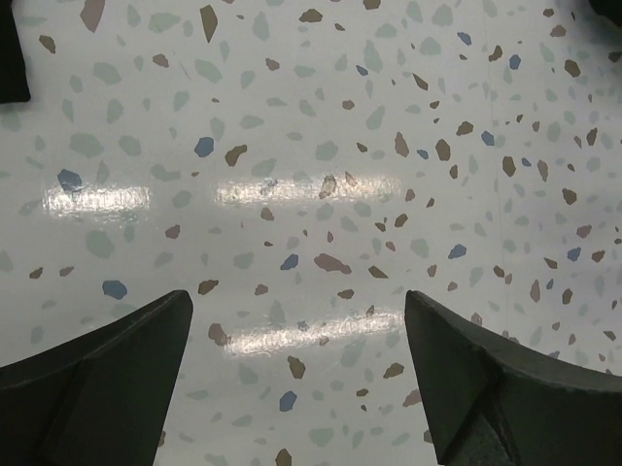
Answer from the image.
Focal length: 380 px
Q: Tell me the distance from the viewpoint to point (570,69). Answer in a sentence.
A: Point (570,69) appears at a camera distance of 37 cm.
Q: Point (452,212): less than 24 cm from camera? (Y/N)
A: N
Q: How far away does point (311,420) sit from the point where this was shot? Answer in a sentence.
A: The distance between the camera and point (311,420) comes out to 29 cm.
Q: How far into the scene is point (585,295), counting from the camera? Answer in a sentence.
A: In camera coordinates, point (585,295) has a depth of 37 cm.
